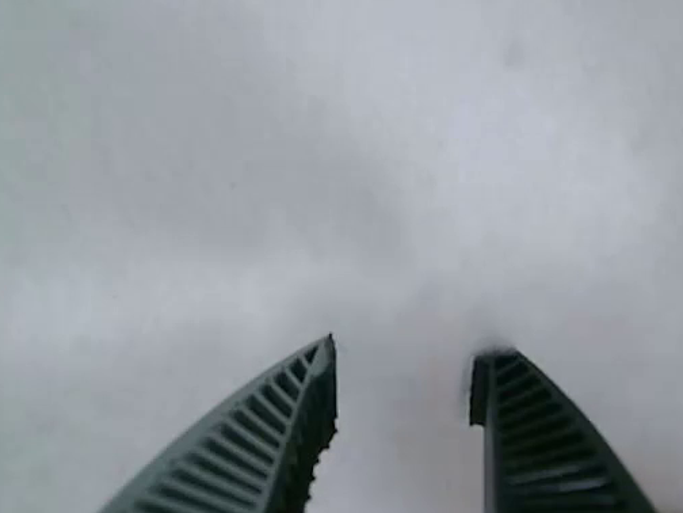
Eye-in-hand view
- How far does the spot at pixel (x=195, y=106) lie from the point of view of this shot, in millimetres? Leave out the unit.
= 132
- Which sits closer to the camera, the spot at pixel (x=460, y=502) or the spot at pixel (x=286, y=181), in this frame?
= spot at pixel (x=286, y=181)
- What distance is the spot at pixel (x=328, y=353) from the camera at, in millimetres? Leave out the unit.
= 129
- Please identify which of the spot at pixel (x=403, y=282) and the spot at pixel (x=187, y=491) is nearest the camera.
= spot at pixel (x=187, y=491)
- depth of the spot at pixel (x=194, y=369)
Answer in millimetres. Leave out the unit.
= 147
